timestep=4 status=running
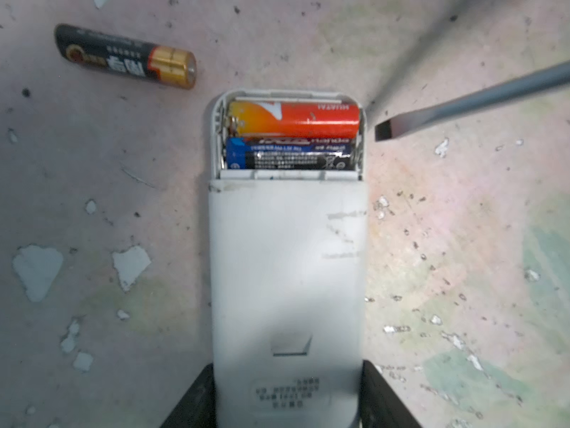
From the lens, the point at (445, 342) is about 96 millimeters away.
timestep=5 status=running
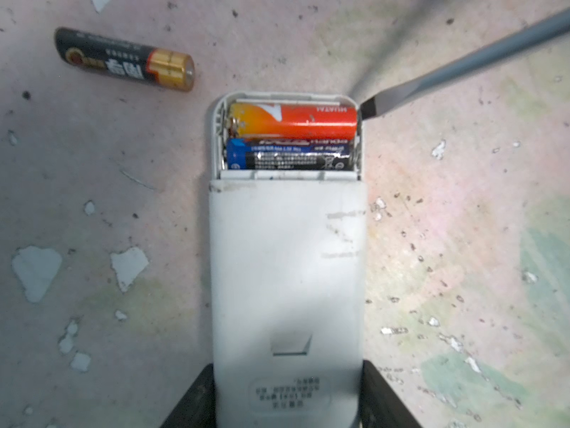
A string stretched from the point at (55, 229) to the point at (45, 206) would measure 9 millimeters.
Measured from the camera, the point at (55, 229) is 92 millimeters away.
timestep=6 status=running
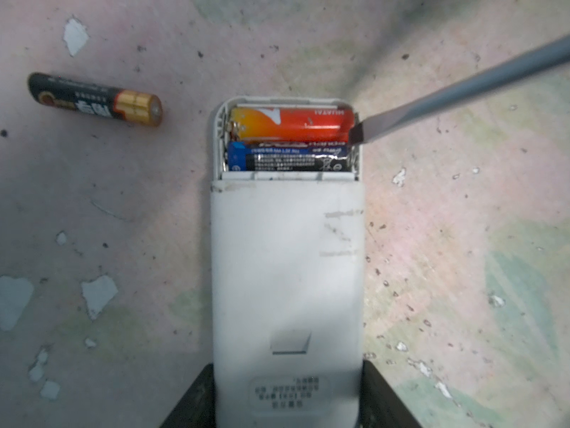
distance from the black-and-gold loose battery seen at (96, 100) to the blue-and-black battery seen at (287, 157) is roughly 71 millimeters
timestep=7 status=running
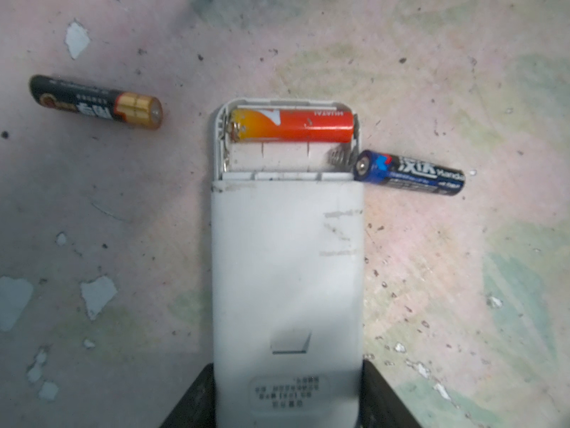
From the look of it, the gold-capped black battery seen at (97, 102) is 90 millimeters from the camera.
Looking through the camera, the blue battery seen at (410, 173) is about 91 millimeters away.
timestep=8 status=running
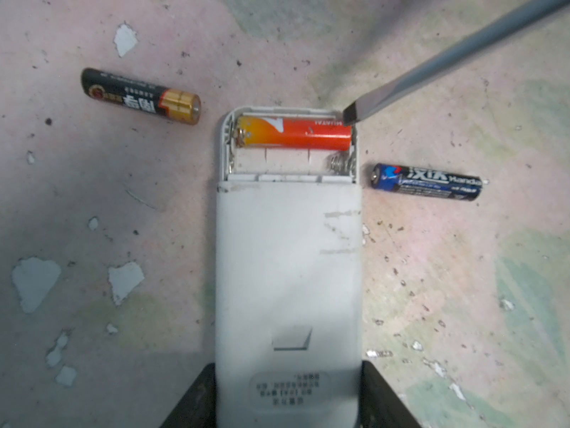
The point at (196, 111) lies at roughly 100 millimeters from the camera.
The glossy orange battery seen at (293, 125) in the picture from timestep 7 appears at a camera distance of 94 millimeters.
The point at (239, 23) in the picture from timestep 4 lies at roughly 93 millimeters from the camera.
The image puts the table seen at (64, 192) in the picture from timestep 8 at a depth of 99 millimeters.
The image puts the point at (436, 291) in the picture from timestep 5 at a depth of 96 millimeters.
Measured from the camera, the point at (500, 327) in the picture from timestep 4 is 96 millimeters away.
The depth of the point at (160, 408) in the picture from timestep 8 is 91 millimeters.
